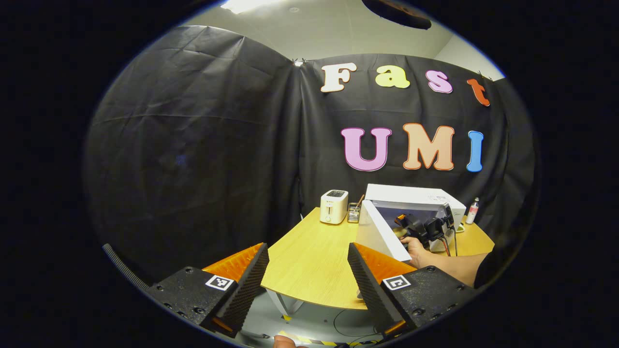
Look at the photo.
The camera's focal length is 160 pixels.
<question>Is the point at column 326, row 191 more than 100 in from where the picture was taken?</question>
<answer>No</answer>
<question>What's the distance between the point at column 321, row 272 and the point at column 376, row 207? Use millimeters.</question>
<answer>Approx. 339 mm</answer>
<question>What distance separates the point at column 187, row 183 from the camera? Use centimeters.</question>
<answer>Approx. 44.9 cm</answer>
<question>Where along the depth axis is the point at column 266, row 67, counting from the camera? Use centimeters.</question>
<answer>Approx. 72.7 cm</answer>
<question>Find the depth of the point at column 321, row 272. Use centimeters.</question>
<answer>Approx. 44.1 cm</answer>
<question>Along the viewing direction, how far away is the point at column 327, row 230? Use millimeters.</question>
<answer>Approx. 758 mm</answer>
